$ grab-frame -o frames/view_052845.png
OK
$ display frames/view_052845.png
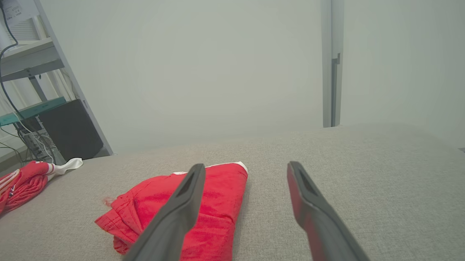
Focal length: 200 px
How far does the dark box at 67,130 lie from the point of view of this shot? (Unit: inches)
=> 59.3 inches
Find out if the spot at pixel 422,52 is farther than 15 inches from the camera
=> Yes
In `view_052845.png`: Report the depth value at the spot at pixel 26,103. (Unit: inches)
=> 84.7 inches
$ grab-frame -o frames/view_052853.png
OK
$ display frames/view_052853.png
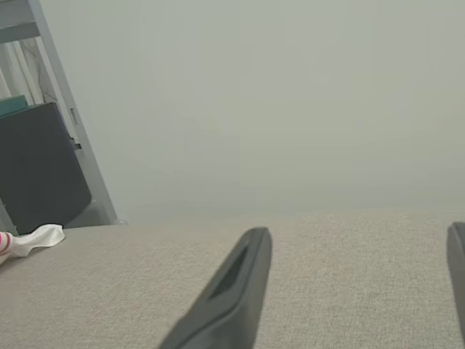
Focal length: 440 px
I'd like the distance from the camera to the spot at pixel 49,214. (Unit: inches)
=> 73.5 inches
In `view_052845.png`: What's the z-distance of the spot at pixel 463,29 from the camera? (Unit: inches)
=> 23.0 inches
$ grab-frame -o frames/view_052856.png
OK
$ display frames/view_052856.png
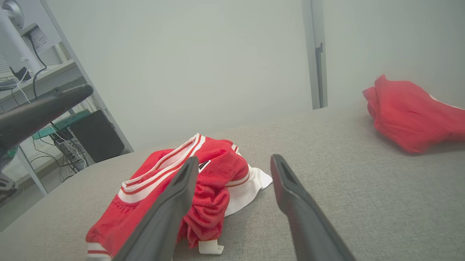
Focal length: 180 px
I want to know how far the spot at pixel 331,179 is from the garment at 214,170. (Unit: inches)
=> 6.5 inches
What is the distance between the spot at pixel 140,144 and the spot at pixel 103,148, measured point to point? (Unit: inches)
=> 35.4 inches
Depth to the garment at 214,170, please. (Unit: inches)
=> 7.7 inches
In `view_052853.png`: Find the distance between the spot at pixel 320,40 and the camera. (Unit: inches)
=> 29.9 inches
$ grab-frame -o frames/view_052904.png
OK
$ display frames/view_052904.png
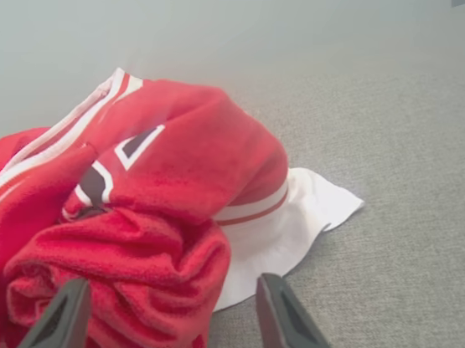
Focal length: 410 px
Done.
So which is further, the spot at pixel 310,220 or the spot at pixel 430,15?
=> The spot at pixel 430,15
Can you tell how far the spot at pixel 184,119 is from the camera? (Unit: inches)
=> 5.3 inches
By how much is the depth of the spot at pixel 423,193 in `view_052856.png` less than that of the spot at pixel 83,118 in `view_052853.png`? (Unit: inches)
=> 32.8 inches
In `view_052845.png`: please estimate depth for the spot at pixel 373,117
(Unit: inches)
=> 28.6 inches
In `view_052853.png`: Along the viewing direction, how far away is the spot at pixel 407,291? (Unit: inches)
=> 12.9 inches
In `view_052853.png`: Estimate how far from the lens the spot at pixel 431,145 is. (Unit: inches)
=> 28.9 inches
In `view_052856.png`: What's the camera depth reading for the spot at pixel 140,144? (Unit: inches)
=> 37.8 inches
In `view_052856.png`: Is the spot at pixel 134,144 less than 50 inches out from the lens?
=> Yes
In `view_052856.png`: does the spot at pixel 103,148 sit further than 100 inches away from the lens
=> No
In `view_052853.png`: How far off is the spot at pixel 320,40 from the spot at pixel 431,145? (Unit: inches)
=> 10.6 inches
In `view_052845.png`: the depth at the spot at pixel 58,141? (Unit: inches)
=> 54.9 inches
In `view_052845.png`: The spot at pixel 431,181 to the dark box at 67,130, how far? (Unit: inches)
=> 75.2 inches
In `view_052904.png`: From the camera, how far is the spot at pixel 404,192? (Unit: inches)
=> 8.4 inches
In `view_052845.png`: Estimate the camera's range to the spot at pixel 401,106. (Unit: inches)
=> 27.6 inches
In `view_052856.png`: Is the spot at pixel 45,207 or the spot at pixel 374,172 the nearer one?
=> The spot at pixel 374,172
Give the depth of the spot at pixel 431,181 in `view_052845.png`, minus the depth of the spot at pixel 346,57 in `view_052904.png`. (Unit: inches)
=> -5.2 inches
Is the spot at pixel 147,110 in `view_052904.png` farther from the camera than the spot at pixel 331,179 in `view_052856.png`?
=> No
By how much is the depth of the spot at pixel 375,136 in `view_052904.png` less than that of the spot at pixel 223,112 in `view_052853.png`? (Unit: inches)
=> 24.7 inches
